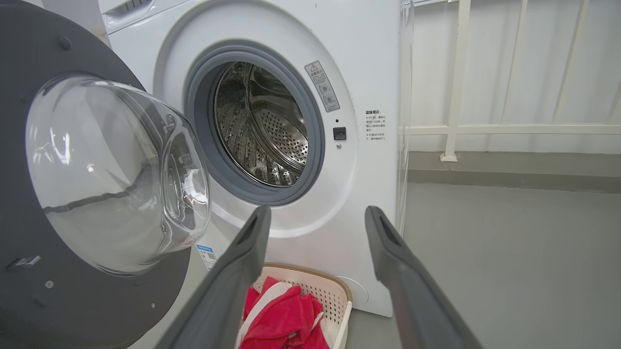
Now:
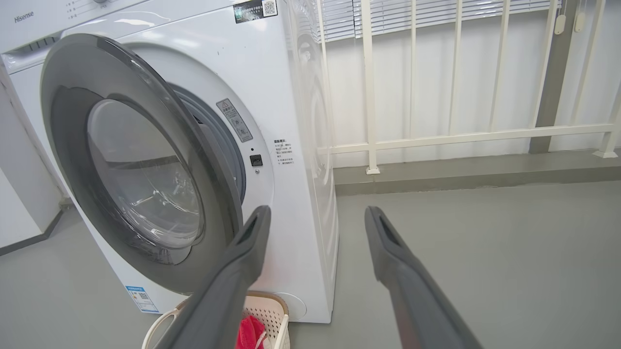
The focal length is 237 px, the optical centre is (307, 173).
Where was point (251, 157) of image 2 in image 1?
[334, 129]
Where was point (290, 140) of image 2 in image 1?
[385, 112]
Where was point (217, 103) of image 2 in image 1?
[305, 67]
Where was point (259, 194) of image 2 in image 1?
[336, 172]
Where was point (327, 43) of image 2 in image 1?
[416, 8]
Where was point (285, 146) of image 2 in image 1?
[378, 118]
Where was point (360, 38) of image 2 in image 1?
[454, 2]
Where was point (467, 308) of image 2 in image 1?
[558, 330]
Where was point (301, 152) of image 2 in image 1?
[395, 127]
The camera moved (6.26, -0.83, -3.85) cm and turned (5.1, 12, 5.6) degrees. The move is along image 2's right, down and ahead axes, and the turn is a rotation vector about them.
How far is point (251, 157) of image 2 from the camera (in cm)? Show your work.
In image 1: (334, 129)
Lens distortion: small
Without the rotation = (334, 129) rotated by (-5.1, -12, -5.6) degrees = (281, 151)
Parallax in x = 281 − 251 = 30 px
Pixels from centre = 281 − 307 = -26 px
Depth = (focal length × move right − pixels from centre × move ahead) ÷ parallax = (237 × 6.26 − (-26) × (-3.85)) ÷ 30 = (1483.62 − 100.1) ÷ 30 = 1383.52 ÷ 30 = 46.1 cm
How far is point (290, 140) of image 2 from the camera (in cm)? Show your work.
In image 1: (385, 112)
Lens distortion: small
Without the rotation = (385, 112) rotated by (-5.1, -12, -5.6) degrees = (327, 132)
Parallax in x = 327 − 290 = 37 px
Pixels from centre = 327 − 307 = 20 px
Depth = (focal length × move right − pixels from centre × move ahead) ÷ parallax = (237 × 6.26 − 20 × (-3.85)) ÷ 37 = (1483.62 − (-77)) ÷ 37 = 1560.62 ÷ 37 = 42.2 cm
